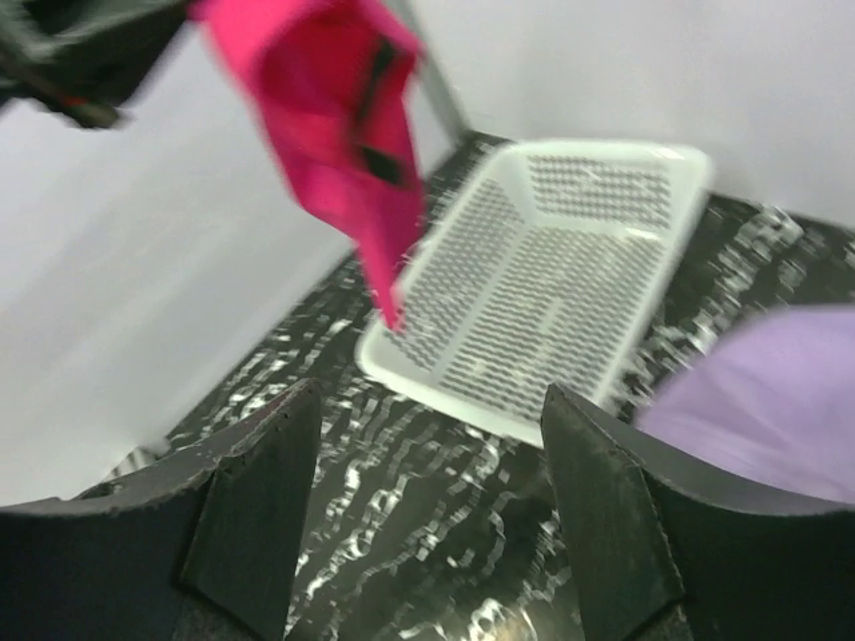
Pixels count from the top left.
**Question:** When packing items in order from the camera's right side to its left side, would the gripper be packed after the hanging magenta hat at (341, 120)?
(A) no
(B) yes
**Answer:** A

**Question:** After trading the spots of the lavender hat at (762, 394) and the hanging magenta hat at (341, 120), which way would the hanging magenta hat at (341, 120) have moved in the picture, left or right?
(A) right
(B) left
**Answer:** A

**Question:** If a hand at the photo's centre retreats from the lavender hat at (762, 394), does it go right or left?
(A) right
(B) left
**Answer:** B

